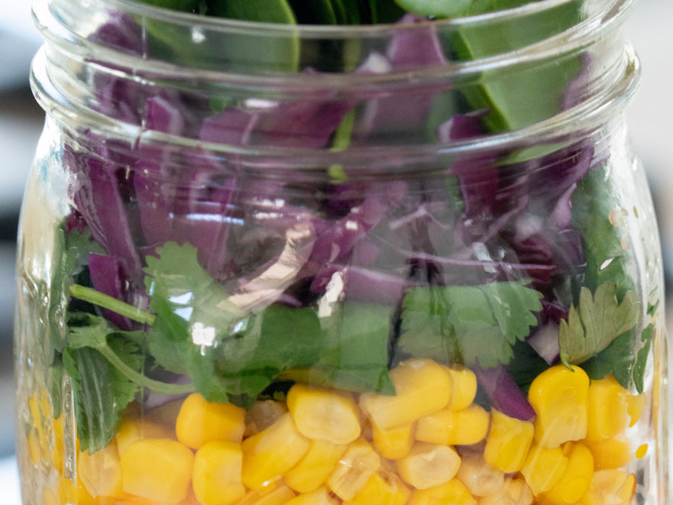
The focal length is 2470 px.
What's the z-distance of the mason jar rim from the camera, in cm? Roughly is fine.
34cm
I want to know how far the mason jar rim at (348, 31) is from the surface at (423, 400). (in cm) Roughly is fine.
5cm
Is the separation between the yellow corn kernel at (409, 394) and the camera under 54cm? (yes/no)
Yes
